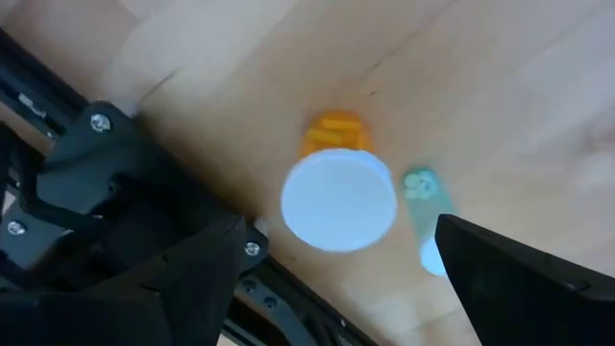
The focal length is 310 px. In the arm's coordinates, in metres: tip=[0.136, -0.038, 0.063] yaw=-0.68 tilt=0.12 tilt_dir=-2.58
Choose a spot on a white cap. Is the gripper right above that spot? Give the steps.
White cap: pixel (338, 191)
Spot straight below the gripper: (337, 203)
Offset right in the image ≈ 0.001 m
Offset up in the image ≈ 0.006 m
Image right, in the arm's axes = (cos(yaw), sin(yaw)) = (cos(-0.68), sin(-0.68)) = (0.778, -0.629)
Image up, in the arm's axes = (-sin(yaw), cos(yaw)) = (0.629, 0.778)
Move = offset right × image right + offset up × image up = 0.001 × (0.778, -0.629) + 0.006 × (0.629, 0.778) = (0.005, 0.004) m
New position = tip + move = (0.136, -0.038) + (0.005, 0.004) = (0.141, -0.034) m
Distance to move = √(0.005² + 0.004²) = 0.006 m
Lined up (within 0.02 m)? 0.006 < 0.02, so yes
